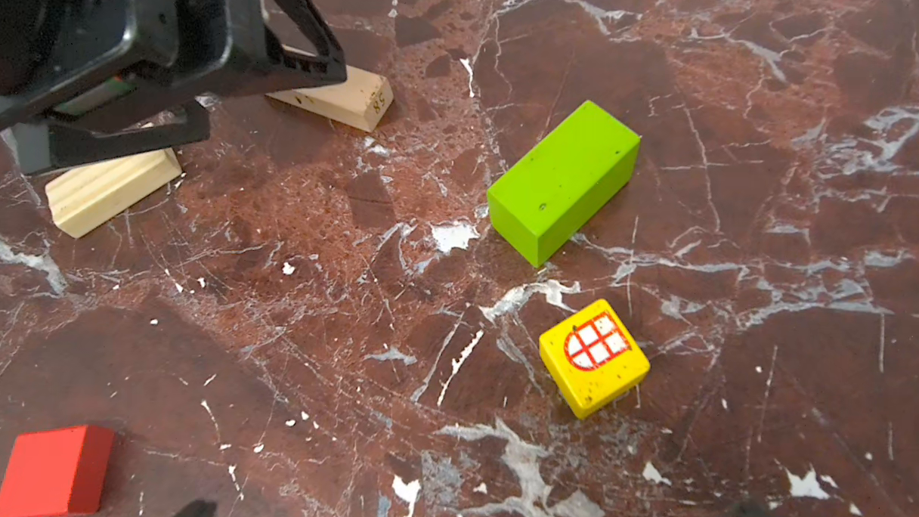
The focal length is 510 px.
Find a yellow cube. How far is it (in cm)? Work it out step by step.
Location: (593, 355)
Opposite edges: (555, 381), (629, 334)
Size in pixels = √((629 − 555)² + (381 − 334)²) = 88 px
Actual size ≈ 3.1 cm
Depth = focal length × actual size ÷ size in pixels = 510 × 3.1 ÷ 88 = 18.0 cm
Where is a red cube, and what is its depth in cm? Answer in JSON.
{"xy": [59, 459], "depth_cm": 19.7}
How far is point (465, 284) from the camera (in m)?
0.224
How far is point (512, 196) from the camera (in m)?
0.207
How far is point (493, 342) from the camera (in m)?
0.211
